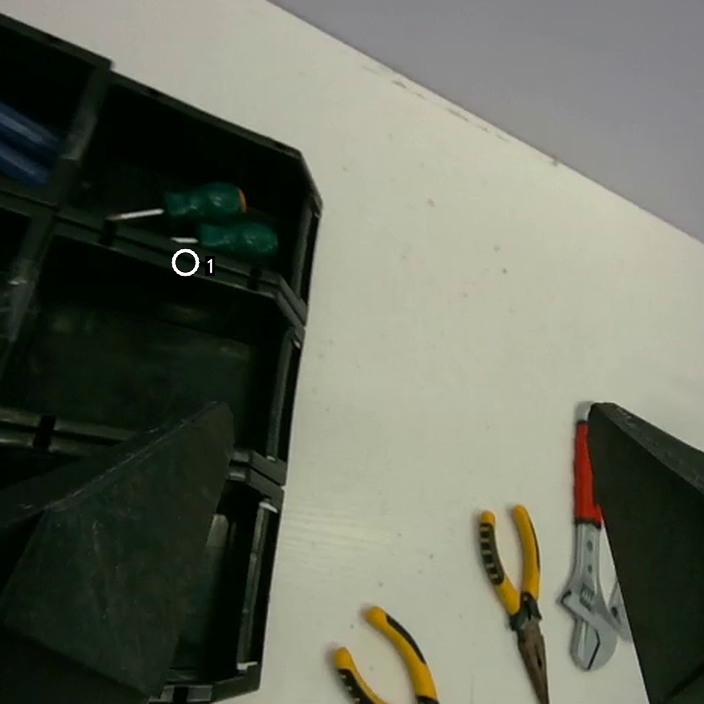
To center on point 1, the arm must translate left.
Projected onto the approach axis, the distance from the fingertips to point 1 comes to 186 mm.
